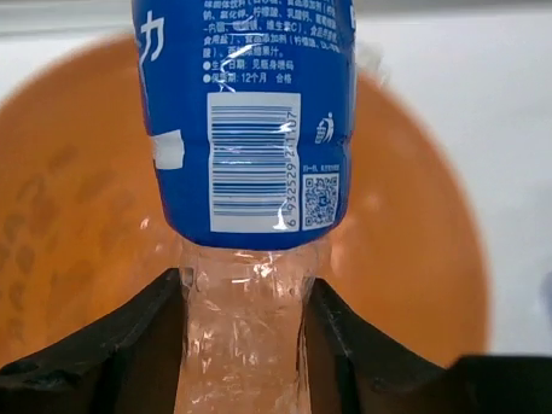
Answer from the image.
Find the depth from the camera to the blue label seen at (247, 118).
I'd estimate 10.9cm.
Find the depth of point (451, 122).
I'd estimate 51.7cm.
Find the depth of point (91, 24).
I'd estimate 51.3cm.
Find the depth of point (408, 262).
I'd estimate 24.4cm.
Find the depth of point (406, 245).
I'd estimate 24.5cm.
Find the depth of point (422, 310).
I'd estimate 23.3cm.
